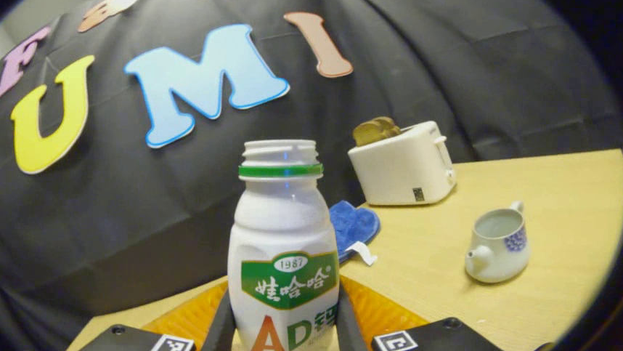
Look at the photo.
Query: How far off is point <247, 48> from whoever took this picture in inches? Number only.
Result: 21.4
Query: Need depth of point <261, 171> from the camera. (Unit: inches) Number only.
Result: 3.8
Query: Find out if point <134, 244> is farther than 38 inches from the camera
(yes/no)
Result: no
